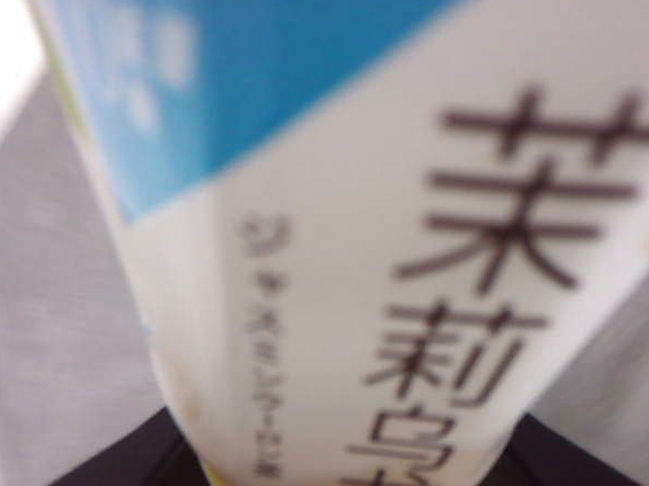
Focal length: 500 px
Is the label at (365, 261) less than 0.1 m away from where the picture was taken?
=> Yes
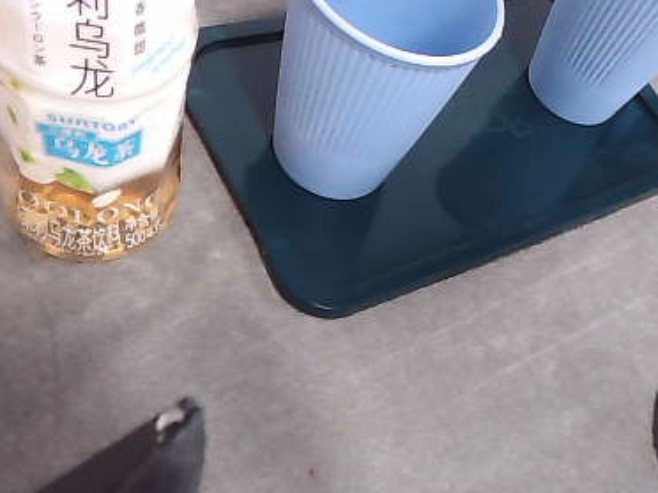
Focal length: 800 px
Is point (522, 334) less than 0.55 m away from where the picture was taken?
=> Yes
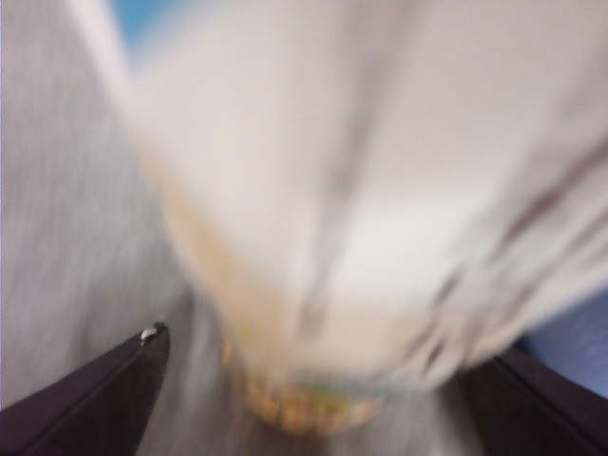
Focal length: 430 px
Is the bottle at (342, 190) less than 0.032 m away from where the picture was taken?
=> No
